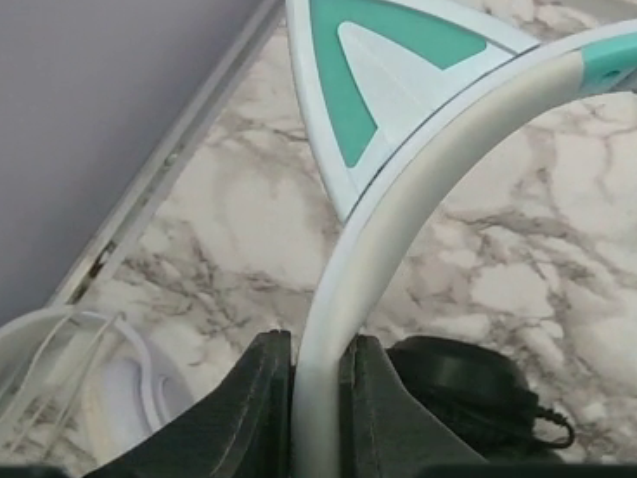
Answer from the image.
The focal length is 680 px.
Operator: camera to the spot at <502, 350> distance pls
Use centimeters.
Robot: 46.1 centimeters
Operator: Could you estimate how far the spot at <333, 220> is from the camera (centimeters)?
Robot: 50.9 centimeters
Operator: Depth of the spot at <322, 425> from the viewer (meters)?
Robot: 0.124 meters
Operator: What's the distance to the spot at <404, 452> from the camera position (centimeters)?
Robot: 8.1 centimeters
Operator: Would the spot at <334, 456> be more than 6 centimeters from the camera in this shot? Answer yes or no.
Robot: yes
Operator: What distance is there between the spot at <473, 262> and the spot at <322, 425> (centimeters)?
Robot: 38.0 centimeters
